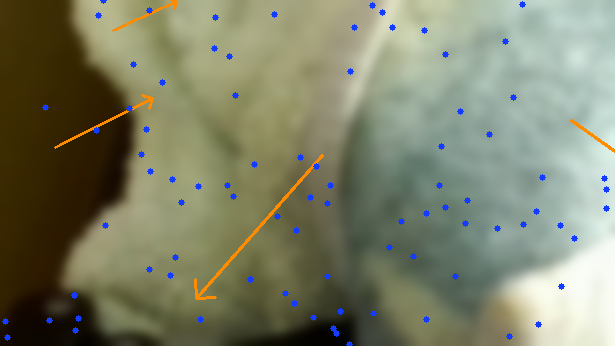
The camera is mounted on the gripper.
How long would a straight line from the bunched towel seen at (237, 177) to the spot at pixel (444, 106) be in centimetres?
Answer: 4.2
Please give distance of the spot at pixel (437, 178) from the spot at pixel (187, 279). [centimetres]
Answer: 5.1
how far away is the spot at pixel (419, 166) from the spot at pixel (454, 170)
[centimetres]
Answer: 0.5
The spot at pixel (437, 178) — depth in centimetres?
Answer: 11.2
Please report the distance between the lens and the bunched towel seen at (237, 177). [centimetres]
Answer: 13.7
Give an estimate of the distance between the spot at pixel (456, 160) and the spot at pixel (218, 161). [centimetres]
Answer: 4.6
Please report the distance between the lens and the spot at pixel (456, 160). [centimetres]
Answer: 11.1
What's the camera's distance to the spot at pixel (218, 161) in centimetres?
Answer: 13.9
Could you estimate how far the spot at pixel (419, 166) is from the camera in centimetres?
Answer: 11.2
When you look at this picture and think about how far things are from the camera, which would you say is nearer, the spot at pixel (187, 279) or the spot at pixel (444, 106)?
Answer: spot at pixel (444, 106)
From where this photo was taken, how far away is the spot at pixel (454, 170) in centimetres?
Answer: 11.1
